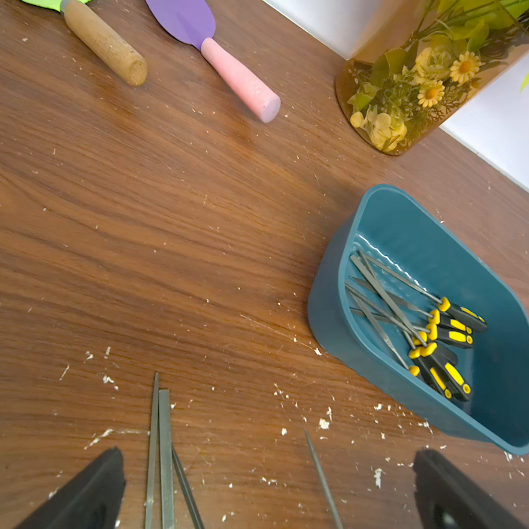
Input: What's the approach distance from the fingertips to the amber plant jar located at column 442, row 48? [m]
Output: 0.311 m
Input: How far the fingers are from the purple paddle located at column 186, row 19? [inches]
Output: 15.4 in
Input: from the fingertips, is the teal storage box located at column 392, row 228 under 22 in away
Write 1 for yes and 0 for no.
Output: 1
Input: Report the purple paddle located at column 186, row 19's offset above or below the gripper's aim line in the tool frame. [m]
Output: 0.183 m up
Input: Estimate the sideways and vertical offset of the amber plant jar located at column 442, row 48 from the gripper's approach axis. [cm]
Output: 18.1 cm to the right and 15.5 cm up
